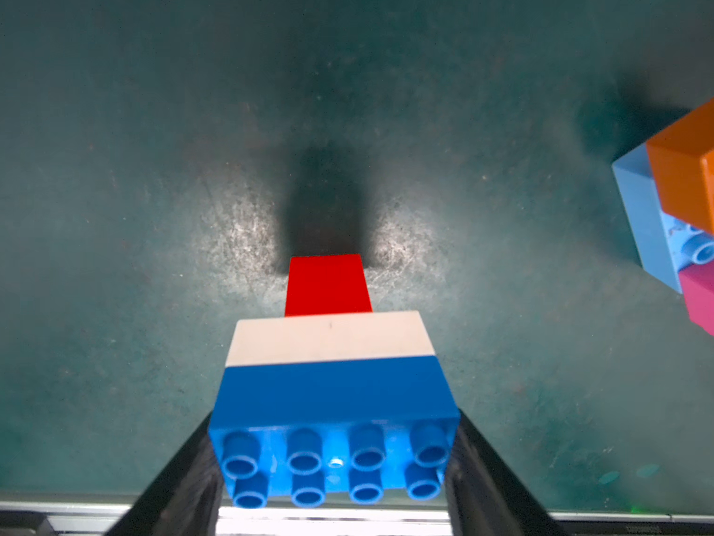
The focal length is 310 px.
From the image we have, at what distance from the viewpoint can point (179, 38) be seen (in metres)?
0.09

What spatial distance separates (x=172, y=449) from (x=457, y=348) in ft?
0.62

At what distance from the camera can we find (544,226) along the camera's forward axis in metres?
0.14

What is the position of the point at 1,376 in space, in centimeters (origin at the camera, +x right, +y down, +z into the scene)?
(-19.3, 5.5, 15.7)

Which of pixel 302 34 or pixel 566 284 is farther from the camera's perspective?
pixel 566 284

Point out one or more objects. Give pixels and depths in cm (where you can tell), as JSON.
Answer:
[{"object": "dark green mat", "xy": [80, 225], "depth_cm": 12.0}, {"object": "little plastic brick carrot", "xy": [710, 160]}]

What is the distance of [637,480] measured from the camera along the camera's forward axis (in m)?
0.26

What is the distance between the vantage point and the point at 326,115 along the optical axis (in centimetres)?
10.9

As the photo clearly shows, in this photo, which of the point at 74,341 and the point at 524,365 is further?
the point at 524,365

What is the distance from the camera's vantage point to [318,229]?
13.1 centimetres

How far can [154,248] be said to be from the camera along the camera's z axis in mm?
128

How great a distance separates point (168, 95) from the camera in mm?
101

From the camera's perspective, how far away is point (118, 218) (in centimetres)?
12.0

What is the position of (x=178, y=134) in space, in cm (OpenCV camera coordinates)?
(-6.4, -4.5, 10.7)

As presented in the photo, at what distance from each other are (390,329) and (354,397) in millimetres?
25

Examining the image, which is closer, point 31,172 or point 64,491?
point 31,172

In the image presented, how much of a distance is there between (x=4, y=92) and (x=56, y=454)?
8.28 inches

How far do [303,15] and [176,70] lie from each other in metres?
0.04
